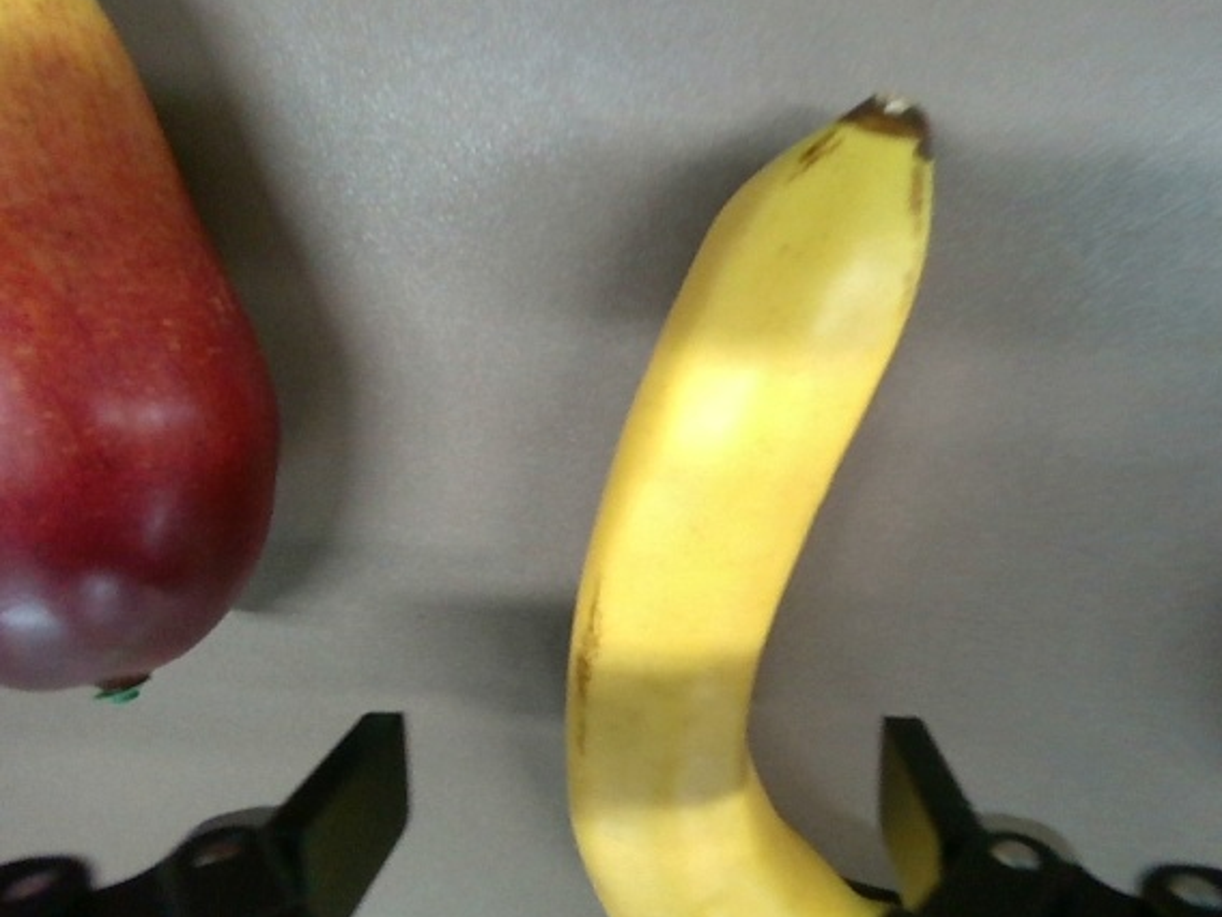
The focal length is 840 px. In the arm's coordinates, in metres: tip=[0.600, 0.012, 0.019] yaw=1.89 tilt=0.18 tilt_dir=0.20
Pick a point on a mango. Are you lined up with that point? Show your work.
Mango: pixel (119, 354)
Spot straight below the gripper: (643, 763)
Gap right in the picture ≈ -0.070 m
Gap up in the picture ≈ 0.086 m
Picture right, in the arm's axes = (cos(yaw), sin(yaw)) = (cos(1.89), sin(1.89)) = (-0.314, 0.949)
Picture up, in the arm's axes = (-sin(yaw), cos(yaw)) = (-0.949, -0.314)
Move = gap right × picture right + gap up × picture up = -0.070 × (-0.314, 0.949) + 0.086 × (-0.949, -0.314) = (-0.060, -0.093) m
Goal = tip + move = (0.600, 0.012) + (-0.060, -0.093) = (0.540, -0.081) m
Length of the move = √((-0.060)² + (-0.093)²) = 0.111 m
Lined up (within 0.02 m)? 0.111 ≥ 0.02, so no
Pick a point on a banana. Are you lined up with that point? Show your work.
Banana: pixel (732, 547)
Spot straight below the gripper: (643, 763)
Gap right in the picture ≈ 0.018 m
Gap up in the picture ≈ 0.051 m
Picture right, in the arm's axes = (cos(yaw), sin(yaw)) = (cos(1.89), sin(1.89)) = (-0.314, 0.949)
Picture up, in the arm's axes = (-sin(yaw), cos(yaw)) = (-0.949, -0.314)
Move = gap right × picture right + gap up × picture up = 0.018 × (-0.314, 0.949) + 0.051 × (-0.949, -0.314) = (-0.054, 0.001) m
Goal = tip + move = (0.600, 0.012) + (-0.054, 0.001) = (0.546, 0.013) m
Length of the move = √((-0.054)² + 0.001²) = 0.054 m
Lined up (within 0.02 m)? 0.054 ≥ 0.02, so no
